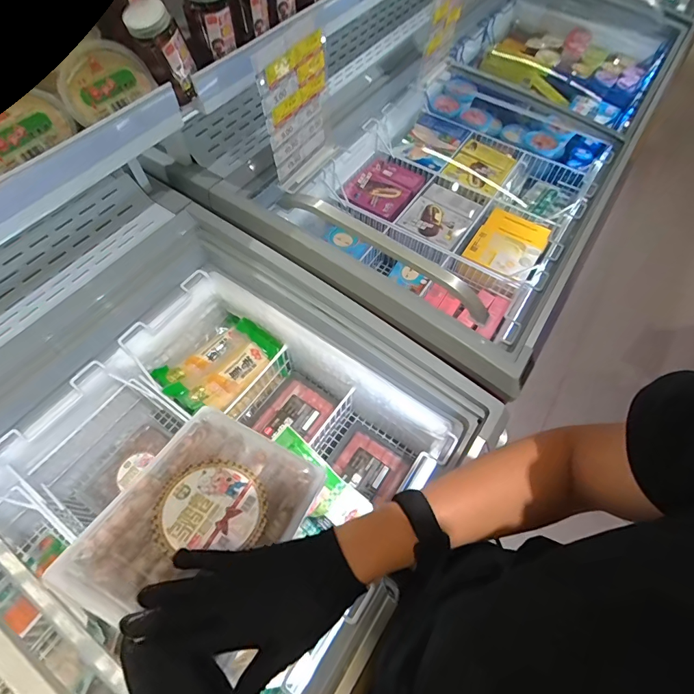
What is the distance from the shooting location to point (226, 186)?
0.897 metres

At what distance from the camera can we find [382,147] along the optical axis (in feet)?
4.164

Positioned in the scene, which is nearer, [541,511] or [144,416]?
[541,511]

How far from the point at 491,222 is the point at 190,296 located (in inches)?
33.75

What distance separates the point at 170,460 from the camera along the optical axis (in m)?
0.433

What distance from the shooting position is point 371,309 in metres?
0.819

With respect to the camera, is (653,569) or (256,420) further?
(256,420)

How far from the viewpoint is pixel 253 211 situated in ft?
2.856

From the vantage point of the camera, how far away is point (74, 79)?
55.3 cm

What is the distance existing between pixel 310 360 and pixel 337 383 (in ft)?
0.287

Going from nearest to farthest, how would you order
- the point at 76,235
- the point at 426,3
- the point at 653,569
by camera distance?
the point at 653,569, the point at 76,235, the point at 426,3

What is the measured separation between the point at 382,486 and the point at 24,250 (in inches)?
33.98

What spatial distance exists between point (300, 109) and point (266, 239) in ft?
0.947

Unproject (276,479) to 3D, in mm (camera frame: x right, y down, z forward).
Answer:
(-79, 147, 451)

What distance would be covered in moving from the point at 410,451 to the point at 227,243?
2.116 feet

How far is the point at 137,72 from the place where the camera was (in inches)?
24.30

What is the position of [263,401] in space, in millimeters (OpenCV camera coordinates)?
(-214, 138, 1021)

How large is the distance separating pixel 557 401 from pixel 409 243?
133.2 cm

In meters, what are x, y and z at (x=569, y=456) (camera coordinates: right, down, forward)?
(0.196, 0.096, 0.355)

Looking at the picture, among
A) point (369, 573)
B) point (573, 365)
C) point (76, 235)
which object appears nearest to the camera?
point (369, 573)

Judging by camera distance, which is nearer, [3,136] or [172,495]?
[172,495]

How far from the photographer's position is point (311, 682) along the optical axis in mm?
579

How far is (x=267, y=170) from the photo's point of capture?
0.956m
